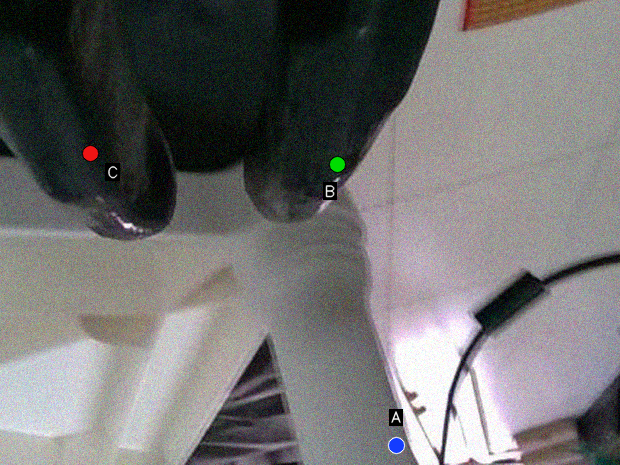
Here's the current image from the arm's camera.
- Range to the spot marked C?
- ~6.9 centimetres
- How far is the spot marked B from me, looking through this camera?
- ~7.4 centimetres
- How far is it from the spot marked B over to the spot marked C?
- ~3.0 centimetres
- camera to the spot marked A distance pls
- ~18.1 centimetres
